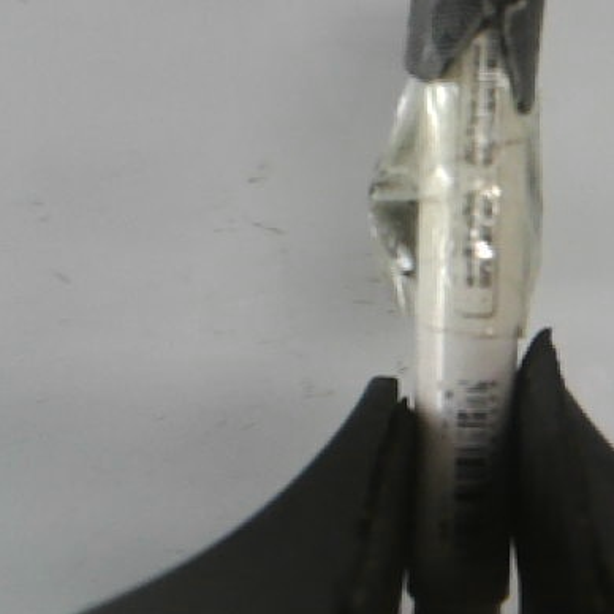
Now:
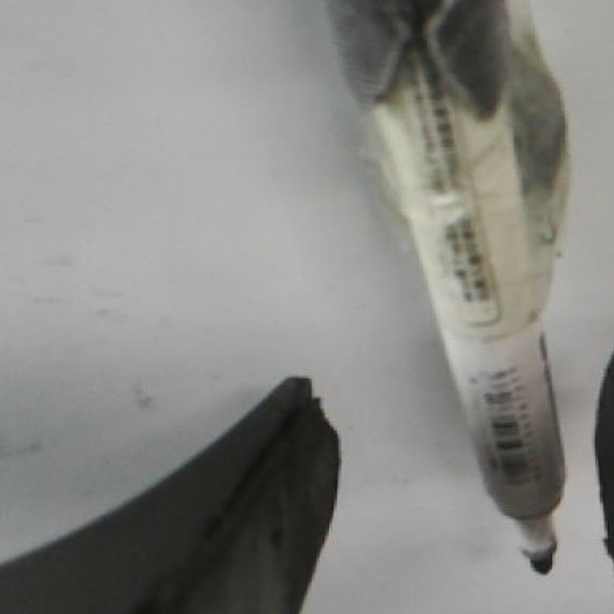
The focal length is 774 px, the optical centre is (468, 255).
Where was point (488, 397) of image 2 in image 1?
moved
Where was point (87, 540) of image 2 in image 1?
on the gripper
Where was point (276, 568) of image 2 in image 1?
on the gripper
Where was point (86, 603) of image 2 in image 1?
on the gripper
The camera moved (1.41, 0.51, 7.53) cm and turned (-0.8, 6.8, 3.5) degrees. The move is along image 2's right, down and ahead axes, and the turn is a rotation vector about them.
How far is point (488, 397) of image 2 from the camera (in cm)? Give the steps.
Same point in image 1: it moved, so can't triangulate
Estimated depth ≈ 10.7 cm
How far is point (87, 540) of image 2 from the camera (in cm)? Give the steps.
Same point in image 1: it moves with the camera, so can't triangulate
Estimated depth ≈ 7.4 cm
